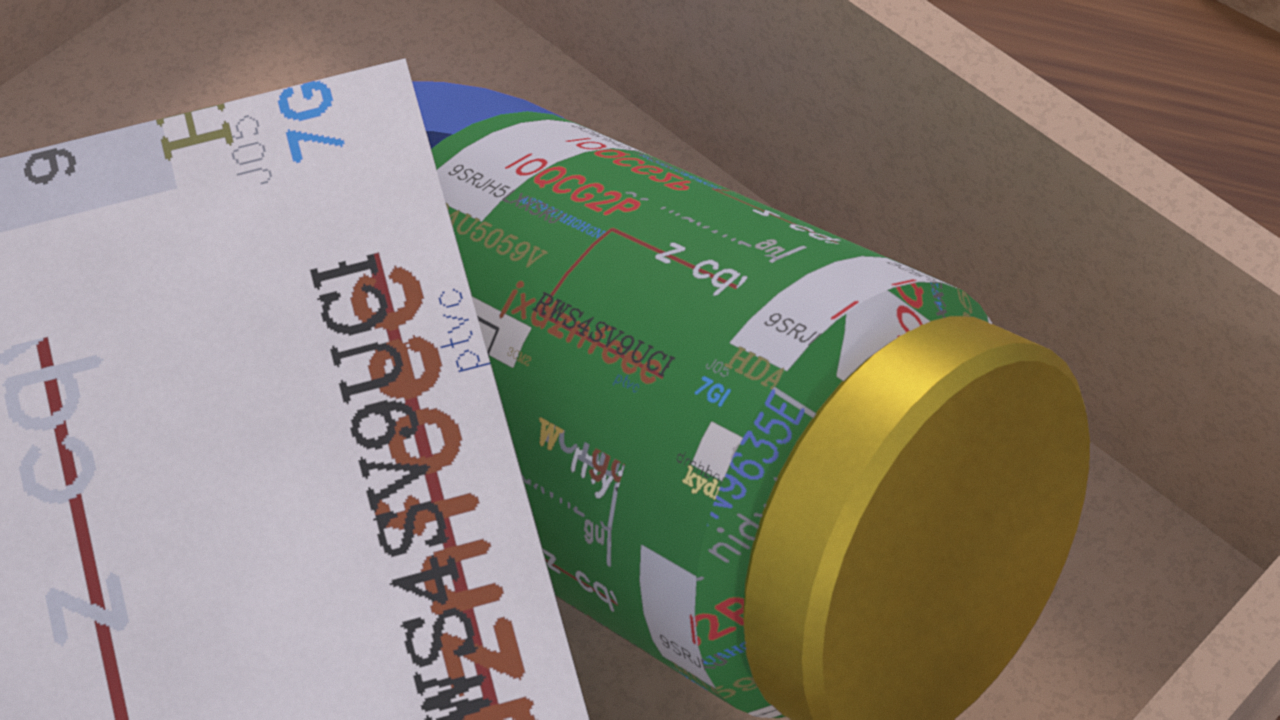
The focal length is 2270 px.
What depth would a depth sensor at the camera report for the jar at <761, 431>?
Answer:
12.5 inches
The spot at <239, 405> is how far from the camera?
Answer:
12.9 inches
Range to the spot at <22, 333>?
Answer:
13.0 inches
Which one is more in the foreground, the spot at <1132, 283> or the spot at <340, 595>?
Answer:
the spot at <340, 595>
Is it the spot at <620, 133> or the spot at <552, 617> that's closer to the camera?
Answer:
the spot at <552, 617>
how about the spot at <1197, 233>, is it farther than 30 inches from the camera
(yes/no)
Answer:
no
